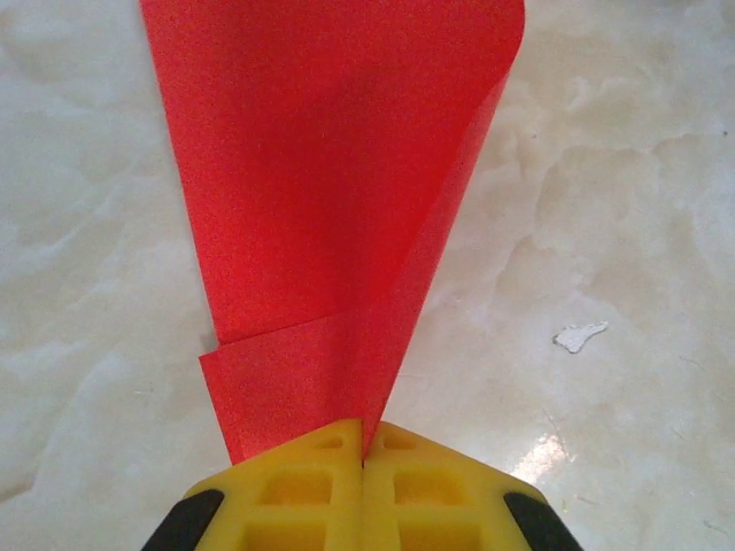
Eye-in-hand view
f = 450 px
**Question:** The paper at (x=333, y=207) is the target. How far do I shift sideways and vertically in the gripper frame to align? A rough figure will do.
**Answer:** Move the gripper 1cm to the left and 4cm up.

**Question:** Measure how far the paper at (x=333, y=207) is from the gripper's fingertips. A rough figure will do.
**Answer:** About 6cm from the paper at (x=333, y=207).

